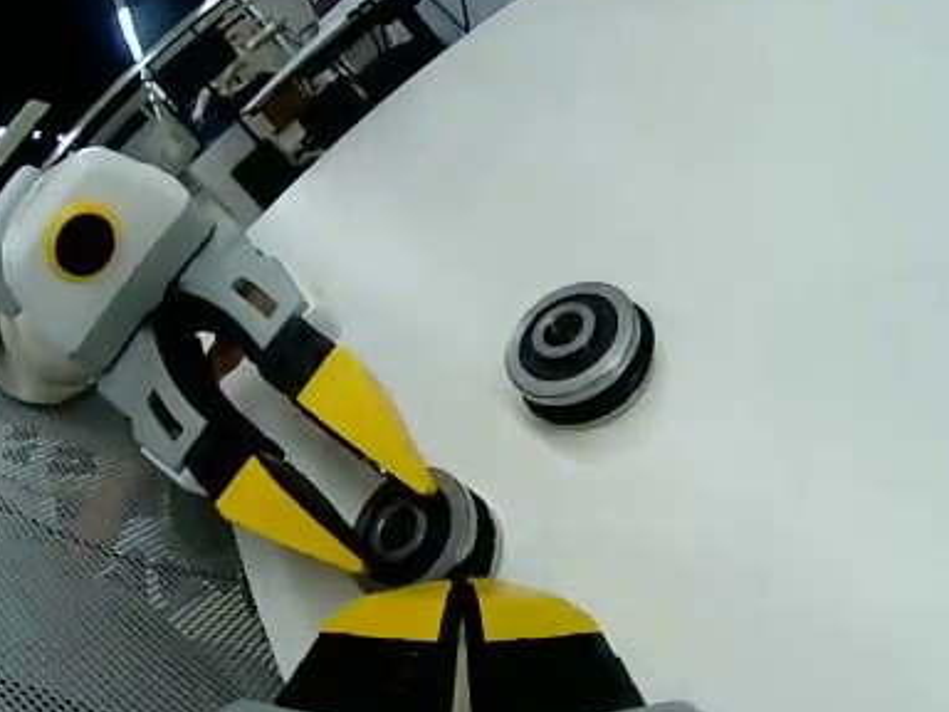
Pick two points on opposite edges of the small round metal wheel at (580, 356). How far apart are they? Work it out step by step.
True span ≈ 4.2 cm
Opposite edges: (529, 408), (634, 303)
Span in the image = √((634 − 529)² + (408 − 303)²) = 148 px
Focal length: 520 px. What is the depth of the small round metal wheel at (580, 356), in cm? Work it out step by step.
Distance = focal length × true span ÷ span in the image = 520 × 4.2 ÷ 148 = 14.8 cm
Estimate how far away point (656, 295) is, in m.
0.159
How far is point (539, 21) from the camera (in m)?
0.472
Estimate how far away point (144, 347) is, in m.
0.173
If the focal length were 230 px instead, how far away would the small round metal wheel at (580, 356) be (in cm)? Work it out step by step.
Distance = focal length × true span ÷ span in the image = 230 × 4.2 ÷ 148 = 6.5 cm
